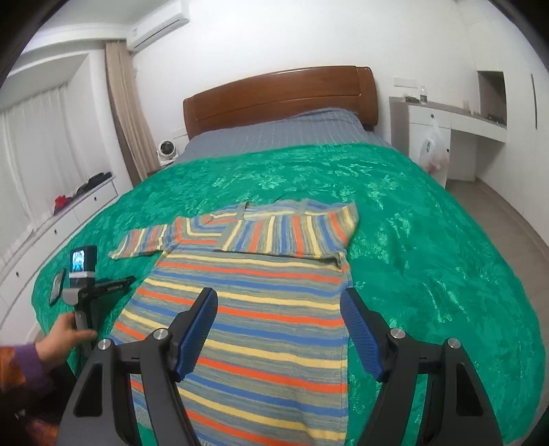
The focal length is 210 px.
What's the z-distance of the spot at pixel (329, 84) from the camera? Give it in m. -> roughly 1.38 meters
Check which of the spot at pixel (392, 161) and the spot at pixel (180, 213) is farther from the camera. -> the spot at pixel (392, 161)
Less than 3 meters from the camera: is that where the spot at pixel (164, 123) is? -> yes
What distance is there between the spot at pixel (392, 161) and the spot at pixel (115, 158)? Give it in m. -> roughly 2.56 meters
